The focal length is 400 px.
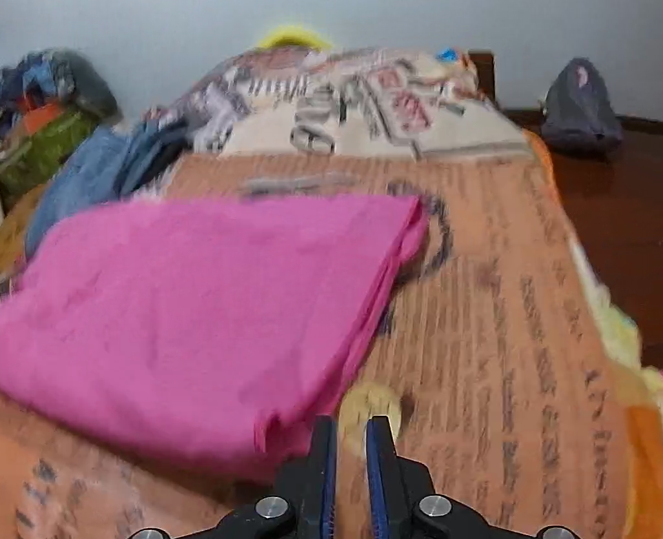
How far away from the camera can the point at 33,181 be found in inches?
56.44

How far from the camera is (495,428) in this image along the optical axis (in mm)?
179

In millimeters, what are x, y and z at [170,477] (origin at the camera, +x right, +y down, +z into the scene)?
(-67, 83, 138)

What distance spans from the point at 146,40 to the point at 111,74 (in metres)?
0.260

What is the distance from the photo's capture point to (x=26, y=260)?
0.504 m

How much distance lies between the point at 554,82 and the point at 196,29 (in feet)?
5.046

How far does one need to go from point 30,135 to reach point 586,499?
197.0 cm

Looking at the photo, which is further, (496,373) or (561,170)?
(561,170)

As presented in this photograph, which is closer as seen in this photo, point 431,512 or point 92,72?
point 431,512

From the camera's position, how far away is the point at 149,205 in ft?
1.042

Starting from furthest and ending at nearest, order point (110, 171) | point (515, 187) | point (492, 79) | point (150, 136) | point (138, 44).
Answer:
point (138, 44) → point (492, 79) → point (150, 136) → point (110, 171) → point (515, 187)

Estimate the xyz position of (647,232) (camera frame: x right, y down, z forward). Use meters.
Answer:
(0.988, -0.163, 0.973)

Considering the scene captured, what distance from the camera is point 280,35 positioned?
1469 millimetres

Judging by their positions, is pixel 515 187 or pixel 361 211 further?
pixel 515 187

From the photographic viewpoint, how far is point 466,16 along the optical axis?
132.8cm

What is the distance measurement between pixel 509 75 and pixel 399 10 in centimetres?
53.8

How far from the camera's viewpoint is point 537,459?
0.162m

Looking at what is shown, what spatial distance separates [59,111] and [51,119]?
0.226 ft

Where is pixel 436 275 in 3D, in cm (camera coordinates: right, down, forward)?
(7.6, 0.3, 28.4)

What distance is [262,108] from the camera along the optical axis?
27.98 inches

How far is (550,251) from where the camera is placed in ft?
0.953

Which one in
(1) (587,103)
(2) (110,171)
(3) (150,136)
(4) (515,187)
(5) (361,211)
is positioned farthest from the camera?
(1) (587,103)

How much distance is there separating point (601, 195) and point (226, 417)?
141.5 centimetres
